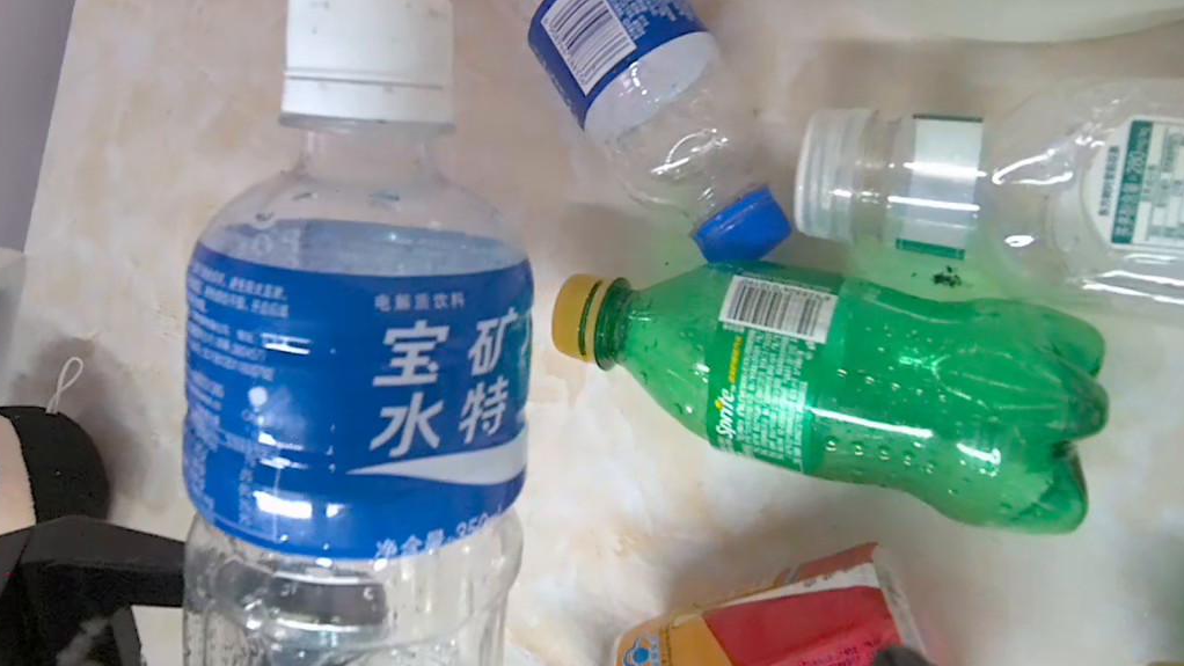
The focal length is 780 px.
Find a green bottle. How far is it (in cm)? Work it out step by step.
Position in the image: (853, 386)
Edge pixels: (808, 475), (849, 277)
Span in pixels = sqrt((849 - 808)**2 + (475 - 277)**2) = 202 px
True span ~ 5.7 cm
Depth = focal length * true span / span in pixels = 780 * 5.7 / 202 = 22.0 cm
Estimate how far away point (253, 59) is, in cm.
43.7
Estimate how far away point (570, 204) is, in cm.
33.5
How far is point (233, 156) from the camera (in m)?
0.438
